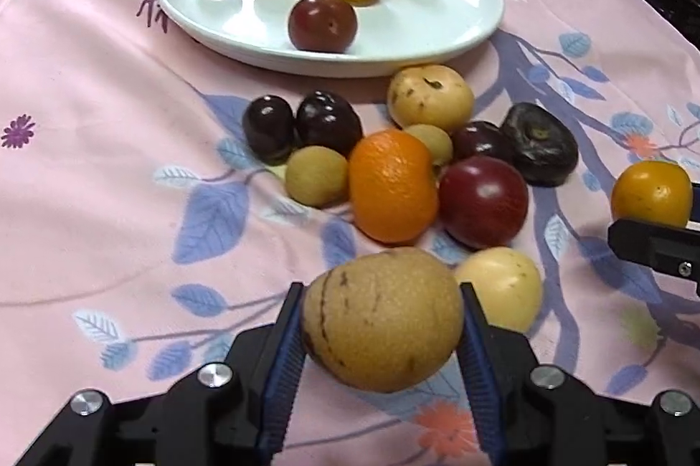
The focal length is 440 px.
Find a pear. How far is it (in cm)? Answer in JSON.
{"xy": [383, 318], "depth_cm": 9.3}
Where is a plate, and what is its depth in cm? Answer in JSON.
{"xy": [451, 27], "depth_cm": 30.6}
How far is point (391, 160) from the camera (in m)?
0.168
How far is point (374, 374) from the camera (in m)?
0.093
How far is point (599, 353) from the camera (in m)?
0.165
